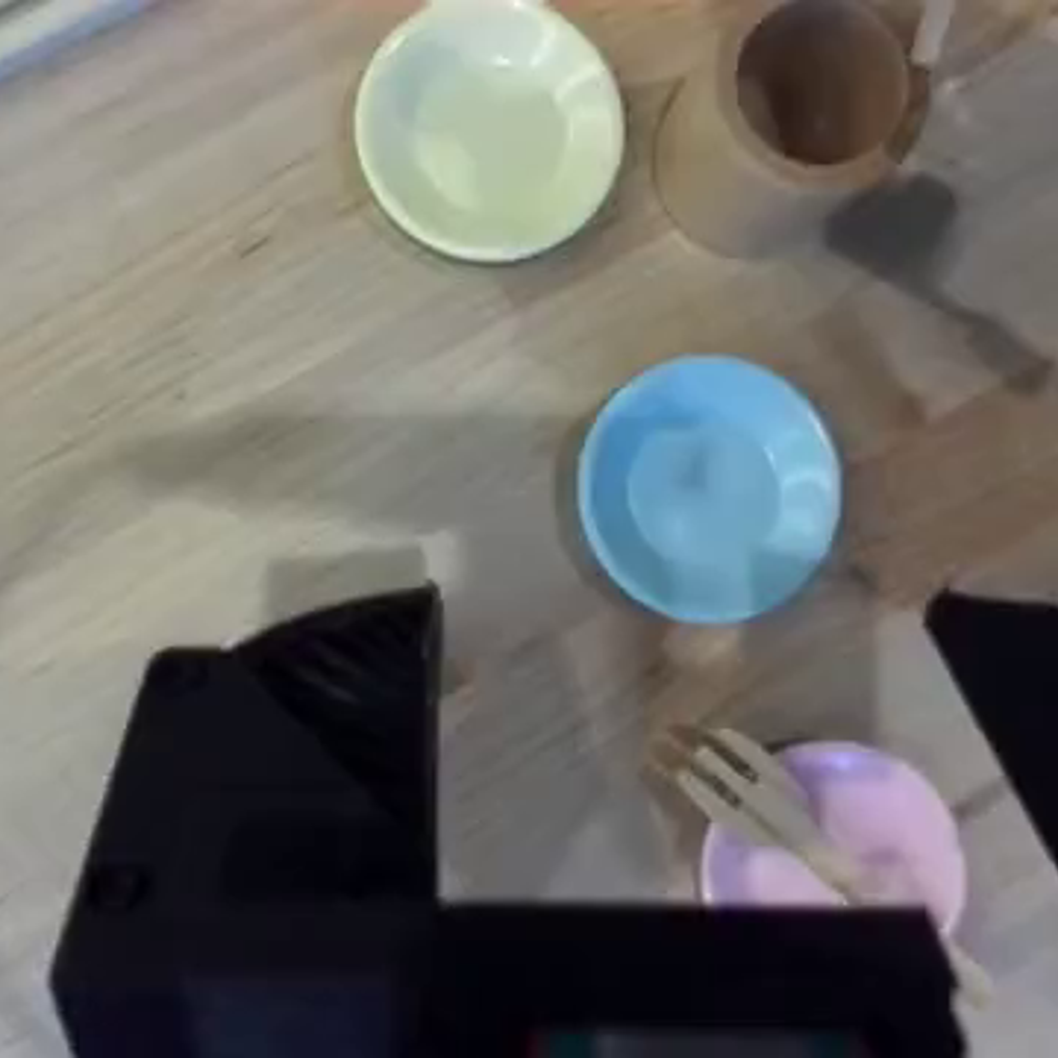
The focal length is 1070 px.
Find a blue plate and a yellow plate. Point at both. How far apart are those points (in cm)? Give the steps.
Blue plate: pixel (706, 483), depth: about 32.6 cm
Yellow plate: pixel (492, 130), depth: about 32.7 cm
Gap in the image plane: about 12.6 cm
Depth gap = 32.7 - 32.6 = 0.1 cm
Distance = sqrt(gap in the image plane^2 + depth gap^2) = sqrt(12.6^2 + 0.1^2) = 12.6 cm
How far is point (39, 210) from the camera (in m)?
0.32
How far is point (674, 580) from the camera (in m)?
0.32
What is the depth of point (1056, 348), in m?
0.34
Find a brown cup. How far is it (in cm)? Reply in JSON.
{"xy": [806, 107], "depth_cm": 30.2}
